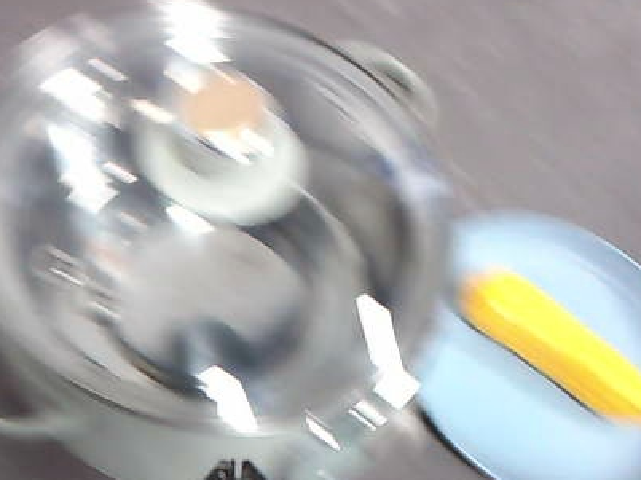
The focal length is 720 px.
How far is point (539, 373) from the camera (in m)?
0.479
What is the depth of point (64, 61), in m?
0.383
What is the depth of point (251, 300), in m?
0.448
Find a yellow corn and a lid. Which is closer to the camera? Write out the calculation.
Yellow corn: pixel (519, 314), depth ≈ 46.0 cm
Lid: pixel (196, 198), depth ≈ 31.9 cm
Compare the depths: 31.9 < 46.0
Closer: lid
